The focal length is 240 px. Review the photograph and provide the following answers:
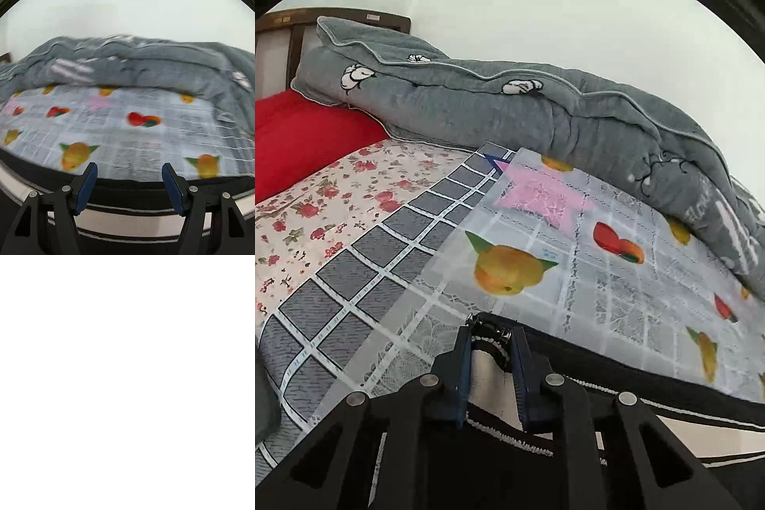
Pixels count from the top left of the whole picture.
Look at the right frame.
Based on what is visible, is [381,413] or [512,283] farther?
[512,283]

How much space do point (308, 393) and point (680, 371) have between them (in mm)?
265

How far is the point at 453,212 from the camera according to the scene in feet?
0.737

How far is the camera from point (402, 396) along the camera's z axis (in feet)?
0.187

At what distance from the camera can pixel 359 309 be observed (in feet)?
0.407

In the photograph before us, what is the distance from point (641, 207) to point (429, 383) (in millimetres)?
391

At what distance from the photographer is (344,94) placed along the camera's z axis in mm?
272

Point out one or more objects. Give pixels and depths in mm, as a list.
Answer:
- pants [670,396]: 121 mm

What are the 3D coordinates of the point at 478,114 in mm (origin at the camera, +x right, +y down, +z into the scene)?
(-46, -226, 338)

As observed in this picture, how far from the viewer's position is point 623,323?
0.177m

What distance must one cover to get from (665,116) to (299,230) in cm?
57.0

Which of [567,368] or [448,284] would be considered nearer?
[567,368]

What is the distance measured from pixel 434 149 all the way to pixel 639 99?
1.253 feet

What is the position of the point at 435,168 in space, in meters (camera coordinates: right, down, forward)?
(-0.098, -0.118, 0.299)

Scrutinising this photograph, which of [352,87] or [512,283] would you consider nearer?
[512,283]

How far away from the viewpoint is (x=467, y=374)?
78mm

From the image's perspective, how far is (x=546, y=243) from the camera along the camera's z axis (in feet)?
0.749

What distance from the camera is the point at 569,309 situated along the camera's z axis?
0.173 meters
